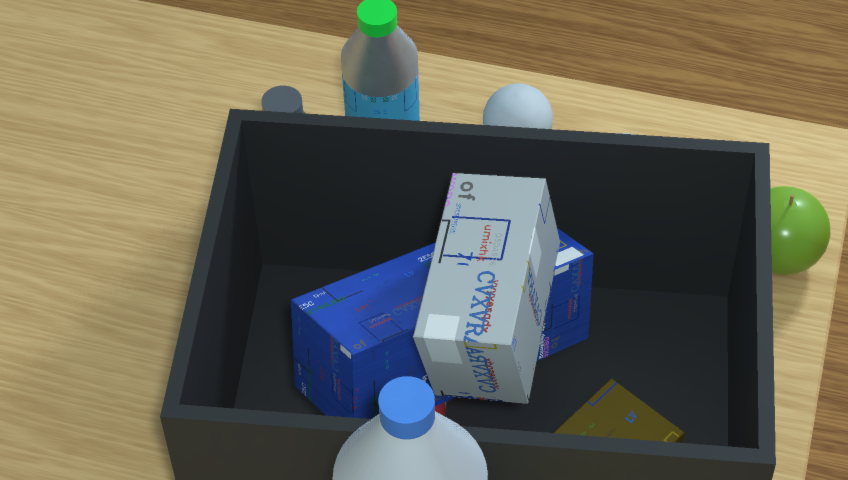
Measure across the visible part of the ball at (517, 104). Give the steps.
Physical size ≈ 5.2 cm
Opposite edges: (486, 103), (550, 107)
Size in pixels = √((550 − 486)² + (107 − 103)²) = 64 px
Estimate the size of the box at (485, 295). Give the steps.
Physical size ≈ 14.7 cm
Opposite edges: (465, 397), (509, 177)
Size in pixels = √((509 − 465)² + (397 − 177)²) = 224 px
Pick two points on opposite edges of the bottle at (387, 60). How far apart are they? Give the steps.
Physical size ≈ 5.8 cm
Opposite edges: (341, 62), (417, 59)
Size in pixels = √((417 − 341)² + (62 − 59)²) = 76 px
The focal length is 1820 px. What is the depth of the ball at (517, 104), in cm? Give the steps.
Depth = focal length × physical size / size in pixels = 1820 × 5.2 / 64 = 147.9 cm
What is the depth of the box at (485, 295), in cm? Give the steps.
Depth = focal length × physical size / size in pixels = 1820 × 14.7 / 224 = 119.4 cm
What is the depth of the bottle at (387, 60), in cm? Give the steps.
Depth = focal length × physical size / size in pixels = 1820 × 5.8 / 76 = 138.9 cm
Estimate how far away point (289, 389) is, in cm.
134.4
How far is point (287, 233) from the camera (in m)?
1.38
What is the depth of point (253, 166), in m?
1.32
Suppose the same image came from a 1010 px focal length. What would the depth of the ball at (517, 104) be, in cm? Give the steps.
Depth = focal length × physical size / size in pixels = 1010 × 5.2 / 64 = 82.1 cm
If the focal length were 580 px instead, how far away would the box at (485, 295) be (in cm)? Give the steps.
Depth = focal length × physical size / size in pixels = 580 × 14.7 / 224 = 38.1 cm
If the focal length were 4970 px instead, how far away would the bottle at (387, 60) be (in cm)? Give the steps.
Depth = focal length × physical size / size in pixels = 4970 × 5.8 / 76 = 379.3 cm
